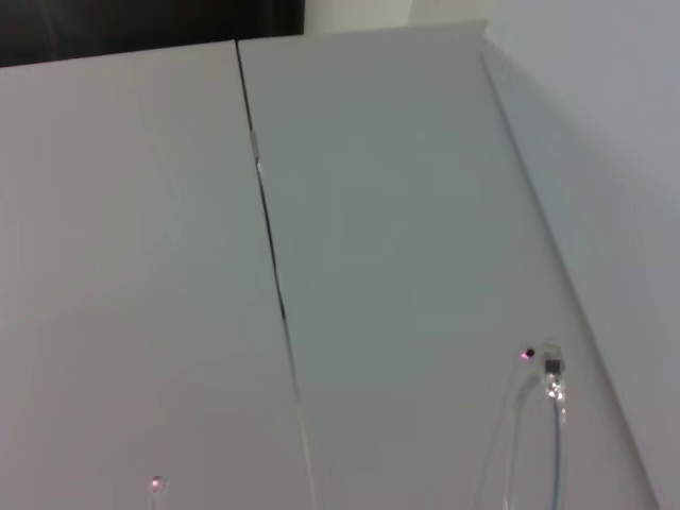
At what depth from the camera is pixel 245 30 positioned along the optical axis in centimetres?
314.6

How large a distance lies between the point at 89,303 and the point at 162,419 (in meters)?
0.156

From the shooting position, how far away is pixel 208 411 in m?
0.683

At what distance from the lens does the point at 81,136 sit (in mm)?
803

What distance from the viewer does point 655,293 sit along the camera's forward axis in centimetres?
64.3

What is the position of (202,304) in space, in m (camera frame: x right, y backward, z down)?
(-0.163, -0.725, 0.054)

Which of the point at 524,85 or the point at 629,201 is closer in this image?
the point at 629,201

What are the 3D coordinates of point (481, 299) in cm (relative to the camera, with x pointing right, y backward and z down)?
(15.7, -75.1, 5.0)

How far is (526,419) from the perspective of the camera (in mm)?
707

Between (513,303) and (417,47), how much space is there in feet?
1.279

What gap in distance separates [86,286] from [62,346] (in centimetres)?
7.1

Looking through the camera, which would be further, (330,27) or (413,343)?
(330,27)

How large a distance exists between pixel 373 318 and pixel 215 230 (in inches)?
8.44

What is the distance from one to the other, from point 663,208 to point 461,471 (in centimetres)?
33.1

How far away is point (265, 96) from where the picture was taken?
2.776 ft

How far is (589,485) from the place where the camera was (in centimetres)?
69.0

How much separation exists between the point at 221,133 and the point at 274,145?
2.71 inches

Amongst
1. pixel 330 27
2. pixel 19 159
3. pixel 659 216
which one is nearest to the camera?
pixel 659 216

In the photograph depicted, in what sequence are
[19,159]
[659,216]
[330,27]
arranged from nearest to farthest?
1. [659,216]
2. [19,159]
3. [330,27]

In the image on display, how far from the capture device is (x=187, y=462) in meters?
0.664

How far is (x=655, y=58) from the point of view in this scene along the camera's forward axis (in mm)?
592

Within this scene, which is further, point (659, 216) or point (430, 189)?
point (430, 189)

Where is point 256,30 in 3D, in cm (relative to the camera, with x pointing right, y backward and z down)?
(-44.2, -316.2, -110.6)
